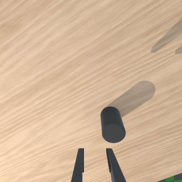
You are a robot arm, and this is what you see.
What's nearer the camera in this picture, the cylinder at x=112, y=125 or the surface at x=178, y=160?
the cylinder at x=112, y=125
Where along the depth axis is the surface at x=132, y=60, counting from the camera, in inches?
approx. 8.0 in
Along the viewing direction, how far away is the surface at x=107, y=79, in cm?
approx. 21.3 cm
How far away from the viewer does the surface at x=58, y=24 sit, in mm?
approx. 189 mm
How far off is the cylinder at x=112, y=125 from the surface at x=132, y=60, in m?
approx. 0.082 m
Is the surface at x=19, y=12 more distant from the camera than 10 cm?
yes
